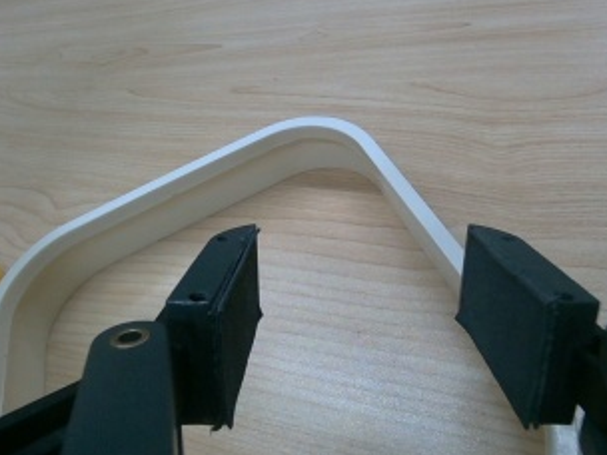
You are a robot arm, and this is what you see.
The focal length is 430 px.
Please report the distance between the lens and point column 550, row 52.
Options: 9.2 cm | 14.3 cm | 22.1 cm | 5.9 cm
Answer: 22.1 cm
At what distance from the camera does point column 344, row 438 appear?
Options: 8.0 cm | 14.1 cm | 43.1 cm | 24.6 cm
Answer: 14.1 cm
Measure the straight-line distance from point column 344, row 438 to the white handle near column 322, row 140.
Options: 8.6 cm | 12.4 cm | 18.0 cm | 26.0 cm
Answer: 12.4 cm
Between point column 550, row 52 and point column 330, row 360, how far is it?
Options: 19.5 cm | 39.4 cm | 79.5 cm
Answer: 19.5 cm
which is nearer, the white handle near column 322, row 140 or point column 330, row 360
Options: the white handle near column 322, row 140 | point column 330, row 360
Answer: point column 330, row 360
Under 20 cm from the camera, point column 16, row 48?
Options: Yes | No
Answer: No
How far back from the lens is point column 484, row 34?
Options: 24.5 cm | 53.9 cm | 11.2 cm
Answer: 24.5 cm
